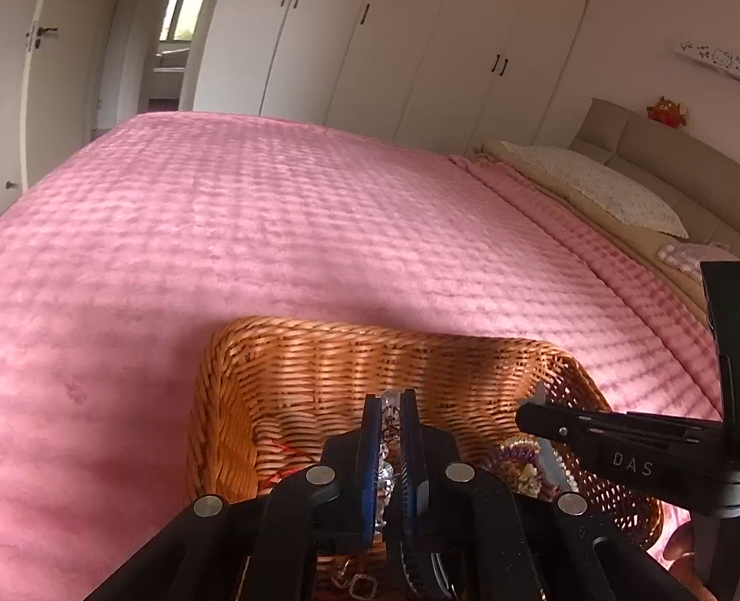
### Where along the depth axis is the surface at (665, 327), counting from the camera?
Close to 571mm.

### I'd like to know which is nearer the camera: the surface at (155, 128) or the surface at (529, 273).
The nearer one is the surface at (529, 273).

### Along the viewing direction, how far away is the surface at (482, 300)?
Depth: 437mm.

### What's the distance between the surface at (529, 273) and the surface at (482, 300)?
Straight line: 192mm.

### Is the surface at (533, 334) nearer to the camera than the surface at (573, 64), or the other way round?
Pretty sure it's the surface at (533, 334).

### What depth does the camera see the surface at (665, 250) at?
I'd say 714mm.

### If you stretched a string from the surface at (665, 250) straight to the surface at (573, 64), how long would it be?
Around 1812mm, point to point.

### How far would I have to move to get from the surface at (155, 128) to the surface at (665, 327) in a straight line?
I'd say 1271mm.

